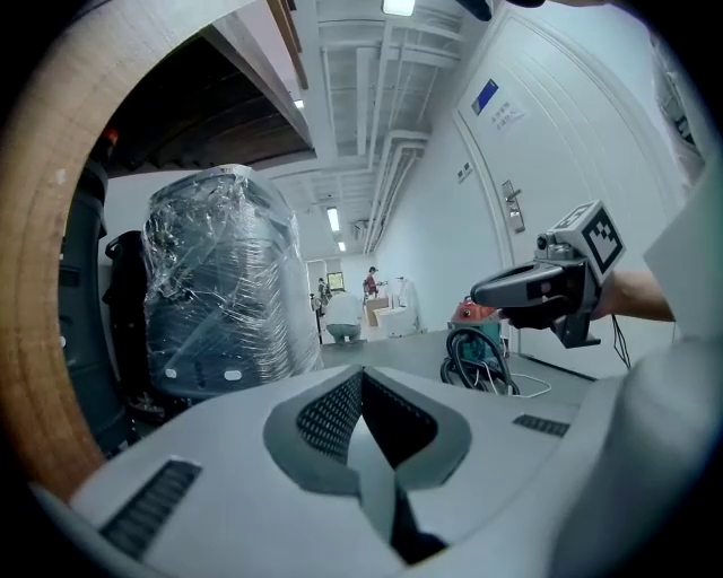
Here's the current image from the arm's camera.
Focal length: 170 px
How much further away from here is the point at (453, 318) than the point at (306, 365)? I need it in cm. 45.2
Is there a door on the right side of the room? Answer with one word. Yes
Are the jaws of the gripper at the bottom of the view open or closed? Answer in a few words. Closed, tips together
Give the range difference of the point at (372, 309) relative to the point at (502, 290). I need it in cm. 406.5
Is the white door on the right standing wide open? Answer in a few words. No, it's shut.
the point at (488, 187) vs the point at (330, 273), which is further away point at (330, 273)
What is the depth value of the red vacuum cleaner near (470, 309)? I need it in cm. 92.8
